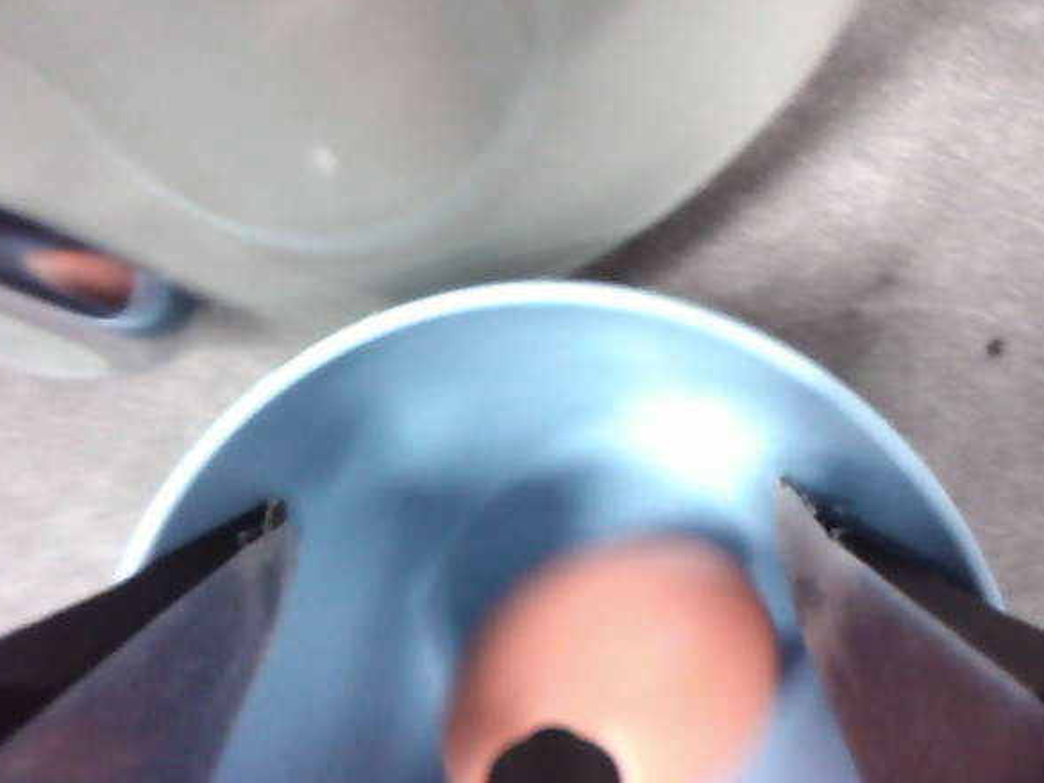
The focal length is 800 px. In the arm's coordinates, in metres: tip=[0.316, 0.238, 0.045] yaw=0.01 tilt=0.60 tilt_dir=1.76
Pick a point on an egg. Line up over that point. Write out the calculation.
Egg: at (617, 655)
Spot straight below the gripper: (550, 523)
Offset right in the picture ≈ 0.013 m
Offset up in the picture ≈ -0.020 m
Picture right, in the arm's axes = (cos(yaw), sin(yaw)) = (cos(0.01), sin(0.01)) = (1.000, 0.010)
Picture up, in the arm's axes = (-sin(yaw), cos(yaw)) = (-0.010, 1.000)
Move = offset right * picture right + offset up * picture up = 0.013 * (1.000, 0.010) + (-0.020) * (-0.010, 1.000) = (0.013, -0.020) m
New position = tip + move = (0.316, 0.238) + (0.013, -0.020) = (0.329, 0.218) m
Distance to move = sqrt(0.013^2 + (-0.020)^2) = 0.024 m
Lined up before moving (within 0.02 m)? 0.024 >= 0.02, so no
